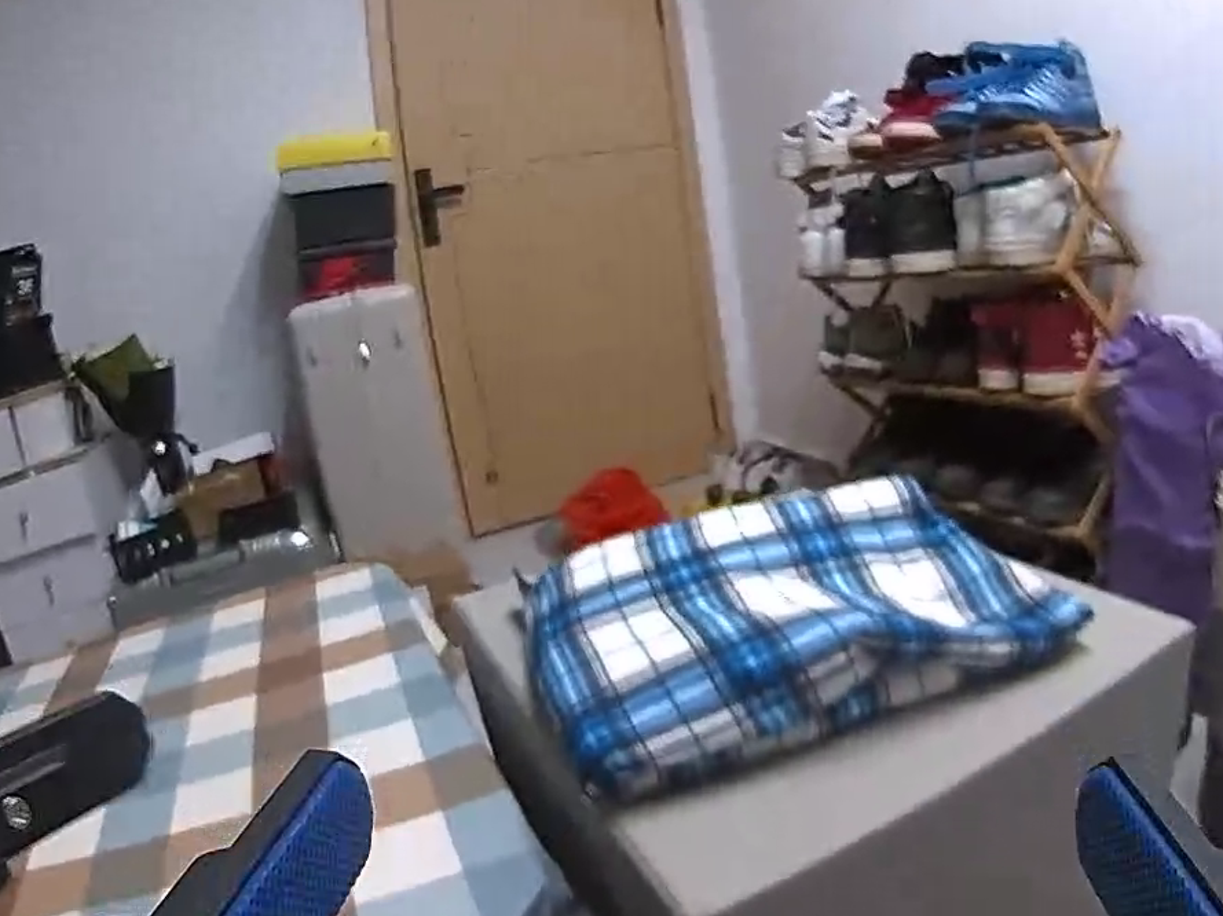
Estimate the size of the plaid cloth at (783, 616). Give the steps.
True span ≈ 23.5 cm
Opposite edges: (541, 700), (984, 547)
Span in pixels = √((984 - 541)² + (700 - 547)²) = 469 px
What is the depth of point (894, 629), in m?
0.358
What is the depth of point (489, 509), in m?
2.024
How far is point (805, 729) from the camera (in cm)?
35.3
